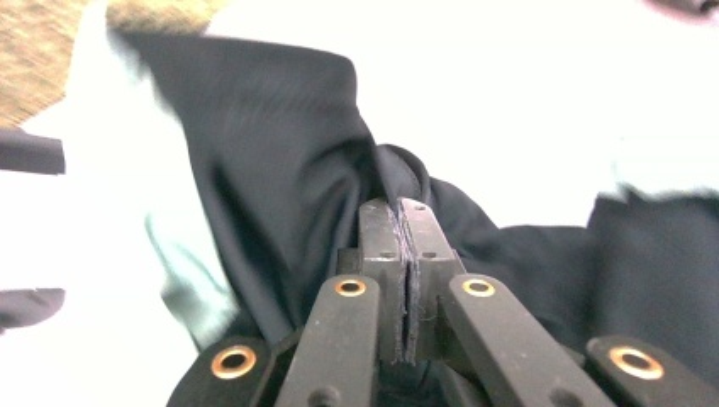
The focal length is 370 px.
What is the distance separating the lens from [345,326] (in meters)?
0.061

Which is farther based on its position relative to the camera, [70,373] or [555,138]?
[555,138]

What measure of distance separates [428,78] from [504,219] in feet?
0.403

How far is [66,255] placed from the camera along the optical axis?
204 millimetres

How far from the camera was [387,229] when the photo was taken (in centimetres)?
9.6

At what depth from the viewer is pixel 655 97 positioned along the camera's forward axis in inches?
10.21

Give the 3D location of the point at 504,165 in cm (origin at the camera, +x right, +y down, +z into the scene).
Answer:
(9.2, -2.4, 23.1)

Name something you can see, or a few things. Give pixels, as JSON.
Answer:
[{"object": "black garment", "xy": [280, 161]}]

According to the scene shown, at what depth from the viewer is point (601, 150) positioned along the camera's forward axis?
0.774 feet

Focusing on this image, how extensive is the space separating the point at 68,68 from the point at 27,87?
27 millimetres

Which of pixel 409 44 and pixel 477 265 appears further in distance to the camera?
pixel 409 44

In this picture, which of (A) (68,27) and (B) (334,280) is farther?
(A) (68,27)

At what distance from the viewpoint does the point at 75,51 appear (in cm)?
25.2

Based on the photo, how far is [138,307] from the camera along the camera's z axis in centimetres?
18.8

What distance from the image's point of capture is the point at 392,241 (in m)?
0.089

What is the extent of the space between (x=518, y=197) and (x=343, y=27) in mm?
199

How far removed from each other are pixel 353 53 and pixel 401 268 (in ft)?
0.809

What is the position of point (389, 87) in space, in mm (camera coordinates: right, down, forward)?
(22, -84, 268)
